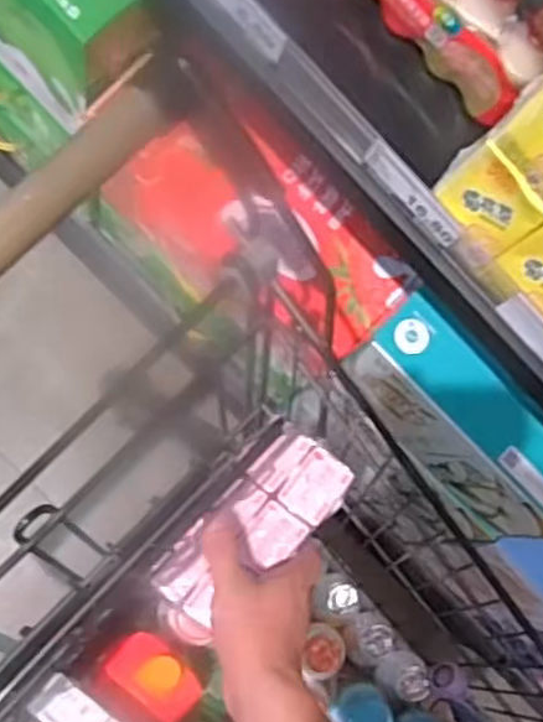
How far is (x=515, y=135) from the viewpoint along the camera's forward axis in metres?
0.53

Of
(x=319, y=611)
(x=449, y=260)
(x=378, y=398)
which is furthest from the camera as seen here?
(x=378, y=398)

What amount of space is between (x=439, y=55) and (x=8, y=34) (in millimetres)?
475

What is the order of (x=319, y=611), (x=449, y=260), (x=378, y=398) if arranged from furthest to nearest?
(x=378, y=398) → (x=319, y=611) → (x=449, y=260)

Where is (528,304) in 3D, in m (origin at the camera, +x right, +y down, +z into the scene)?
(0.190, -0.038, 0.627)

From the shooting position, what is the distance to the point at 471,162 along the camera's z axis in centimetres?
58.4

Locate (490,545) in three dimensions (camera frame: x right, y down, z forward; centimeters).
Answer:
(24.8, 21.1, 90.9)

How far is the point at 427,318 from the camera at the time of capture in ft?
2.54

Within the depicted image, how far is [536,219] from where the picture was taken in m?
0.57

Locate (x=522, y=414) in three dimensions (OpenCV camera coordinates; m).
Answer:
(0.236, 0.054, 0.781)

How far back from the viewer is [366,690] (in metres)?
0.71

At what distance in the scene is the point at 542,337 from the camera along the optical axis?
64.2cm

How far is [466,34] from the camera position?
2.053 ft

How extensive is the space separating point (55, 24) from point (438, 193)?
1.296 feet

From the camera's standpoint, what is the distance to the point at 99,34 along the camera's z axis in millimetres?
767

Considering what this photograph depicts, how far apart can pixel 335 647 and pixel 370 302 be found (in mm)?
361

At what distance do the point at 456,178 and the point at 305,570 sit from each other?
0.29 metres

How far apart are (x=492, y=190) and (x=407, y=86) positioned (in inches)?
5.46

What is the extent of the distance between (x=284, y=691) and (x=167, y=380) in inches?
32.92

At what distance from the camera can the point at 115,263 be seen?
1206 mm

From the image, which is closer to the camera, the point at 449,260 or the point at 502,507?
the point at 449,260
